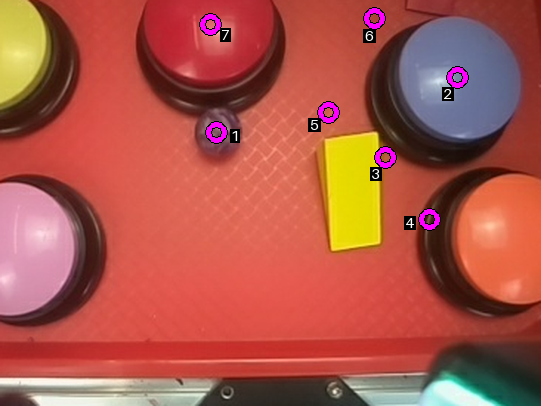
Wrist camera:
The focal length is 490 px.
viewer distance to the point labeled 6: 30.9 cm
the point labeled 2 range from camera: 26.6 cm
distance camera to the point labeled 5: 29.7 cm
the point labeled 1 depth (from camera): 26.6 cm
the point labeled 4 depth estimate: 28.3 cm
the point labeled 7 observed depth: 26.0 cm
